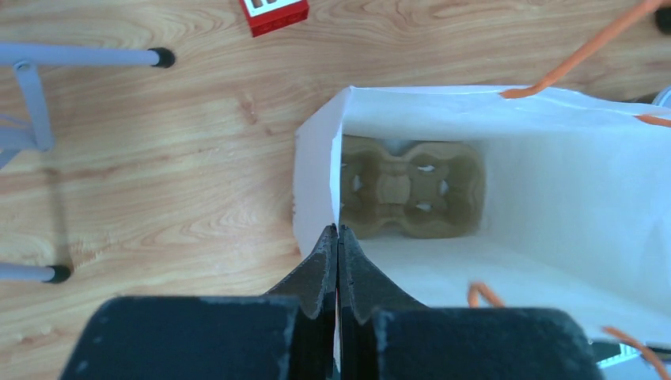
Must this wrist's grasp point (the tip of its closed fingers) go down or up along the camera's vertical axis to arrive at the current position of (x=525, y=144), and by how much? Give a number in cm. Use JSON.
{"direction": "up", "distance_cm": 6.3}

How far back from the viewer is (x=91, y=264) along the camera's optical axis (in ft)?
1.20

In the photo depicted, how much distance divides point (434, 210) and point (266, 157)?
0.21 m

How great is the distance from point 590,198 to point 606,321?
3.81 inches

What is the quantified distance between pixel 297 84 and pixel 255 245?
0.19 meters

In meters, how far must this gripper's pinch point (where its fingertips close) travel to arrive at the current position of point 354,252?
0.04

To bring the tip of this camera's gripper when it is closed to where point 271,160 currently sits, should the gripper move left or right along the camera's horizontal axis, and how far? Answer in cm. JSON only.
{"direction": "left", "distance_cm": 7.8}

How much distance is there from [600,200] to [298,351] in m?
0.29

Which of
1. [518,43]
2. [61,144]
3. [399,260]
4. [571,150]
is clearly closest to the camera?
[571,150]

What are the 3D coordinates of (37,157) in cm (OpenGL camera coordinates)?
(-31.0, 3.7, -34.5)

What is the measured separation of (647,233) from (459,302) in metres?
0.13

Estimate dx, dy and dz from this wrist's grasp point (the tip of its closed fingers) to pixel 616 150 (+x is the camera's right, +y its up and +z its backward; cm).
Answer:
(19.2, 4.7, -8.6)

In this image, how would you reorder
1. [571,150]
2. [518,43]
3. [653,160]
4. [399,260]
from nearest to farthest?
[653,160] → [571,150] → [399,260] → [518,43]

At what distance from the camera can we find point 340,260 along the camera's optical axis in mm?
104

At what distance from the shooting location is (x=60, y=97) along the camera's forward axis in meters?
0.34

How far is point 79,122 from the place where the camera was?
0.35 m

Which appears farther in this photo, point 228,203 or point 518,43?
point 518,43

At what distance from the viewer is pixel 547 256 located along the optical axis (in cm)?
30.0

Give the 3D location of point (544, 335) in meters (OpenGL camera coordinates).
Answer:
(0.019, -0.014, -0.032)

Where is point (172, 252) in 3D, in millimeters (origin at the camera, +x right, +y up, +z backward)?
(-188, -66, -379)

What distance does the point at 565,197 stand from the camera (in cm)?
28.4

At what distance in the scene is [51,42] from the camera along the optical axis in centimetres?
33.5

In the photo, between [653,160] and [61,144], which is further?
[61,144]

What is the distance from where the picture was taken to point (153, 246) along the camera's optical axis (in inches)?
14.74

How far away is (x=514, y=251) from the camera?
1.114 feet

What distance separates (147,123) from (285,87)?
15.0cm

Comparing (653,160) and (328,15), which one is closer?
(653,160)
